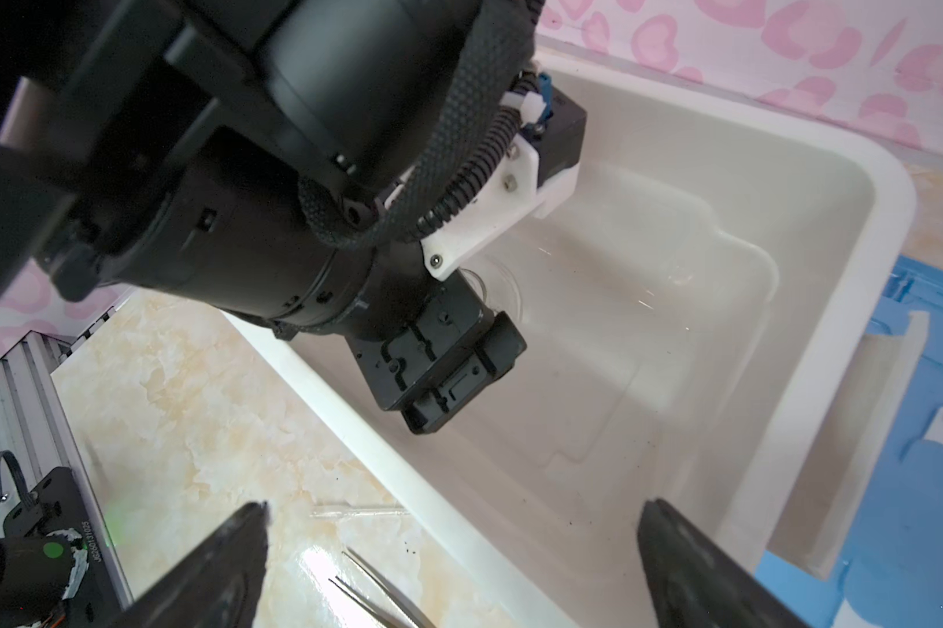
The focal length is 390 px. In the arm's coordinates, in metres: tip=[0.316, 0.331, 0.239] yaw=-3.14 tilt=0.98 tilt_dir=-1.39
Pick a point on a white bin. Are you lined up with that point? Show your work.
White bin: pixel (687, 294)
Where the gripper would land if lowered straight down: (488, 522)
Error right in the image ≈ 0.137 m
Error up in the image ≈ 0.141 m
Image right, in the arm's axes = (cos(yaw), sin(yaw)) = (cos(-3.14), sin(-3.14)) = (-1.000, -0.002)
Image up, in the arm's axes = (-sin(yaw), cos(yaw)) = (0.002, -1.000)
Move = error right * image right + error up * image up = 0.137 * (-1.000, -0.002) + 0.141 * (0.002, -1.000) = (-0.137, -0.141) m
Goal = tip + move = (0.316, 0.331) + (-0.137, -0.141) = (0.179, 0.190) m
Distance to move = sqrt((-0.137)^2 + (-0.141)^2) = 0.197 m
Lined up (within 0.02 m)? 0.197 >= 0.02, so no
